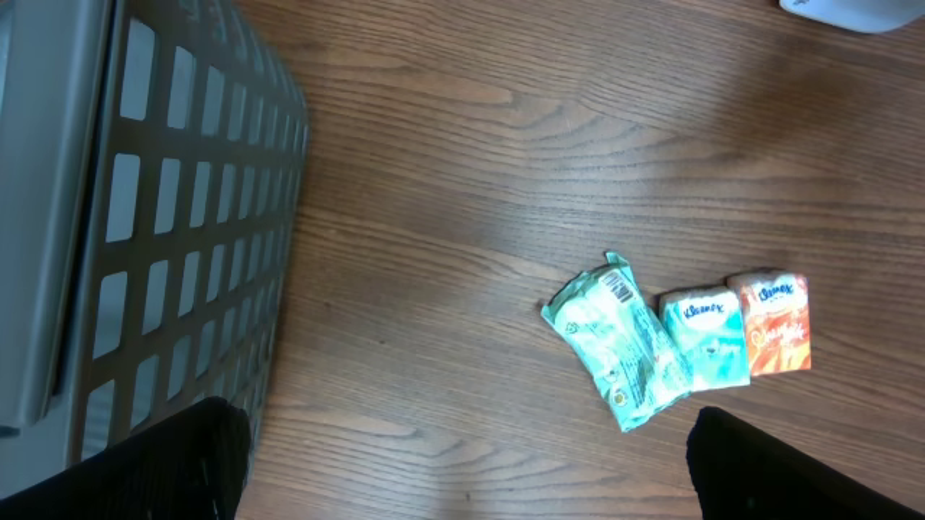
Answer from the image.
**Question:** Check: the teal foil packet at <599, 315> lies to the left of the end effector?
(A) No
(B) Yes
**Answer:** (A)

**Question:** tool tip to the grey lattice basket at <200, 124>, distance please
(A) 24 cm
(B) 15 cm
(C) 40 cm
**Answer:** (B)

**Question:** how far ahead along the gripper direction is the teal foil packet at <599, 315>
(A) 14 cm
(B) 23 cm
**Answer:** (B)

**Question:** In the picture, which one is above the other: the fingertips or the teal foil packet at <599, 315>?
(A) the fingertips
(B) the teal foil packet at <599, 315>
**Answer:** (B)

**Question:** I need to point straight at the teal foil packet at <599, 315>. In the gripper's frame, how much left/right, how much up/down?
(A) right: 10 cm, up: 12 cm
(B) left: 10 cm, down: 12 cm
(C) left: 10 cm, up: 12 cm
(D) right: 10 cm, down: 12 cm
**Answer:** (D)

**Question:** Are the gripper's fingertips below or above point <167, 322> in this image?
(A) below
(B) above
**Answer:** (A)

